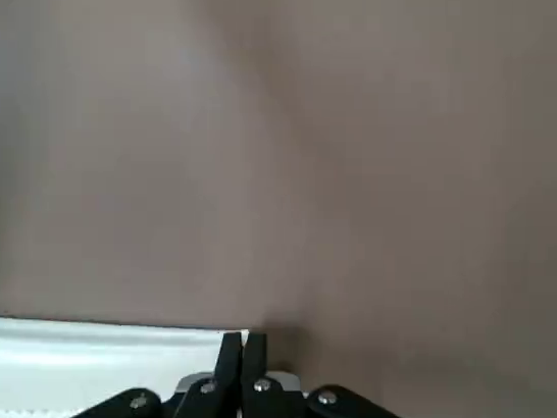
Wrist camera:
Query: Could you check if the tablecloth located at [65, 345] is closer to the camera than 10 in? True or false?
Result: True
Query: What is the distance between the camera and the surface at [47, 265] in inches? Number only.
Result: 7.7
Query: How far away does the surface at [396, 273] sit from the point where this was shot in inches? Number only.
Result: 6.4
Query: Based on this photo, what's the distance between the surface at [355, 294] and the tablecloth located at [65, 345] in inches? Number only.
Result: 5.3
